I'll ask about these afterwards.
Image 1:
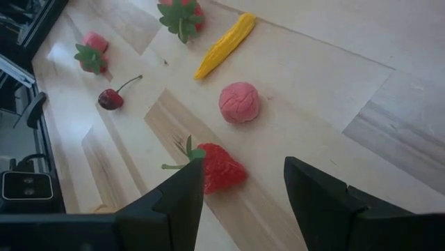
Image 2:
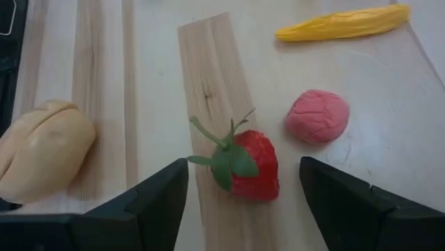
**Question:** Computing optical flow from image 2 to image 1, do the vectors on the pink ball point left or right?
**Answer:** left

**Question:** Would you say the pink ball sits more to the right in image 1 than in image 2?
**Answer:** no

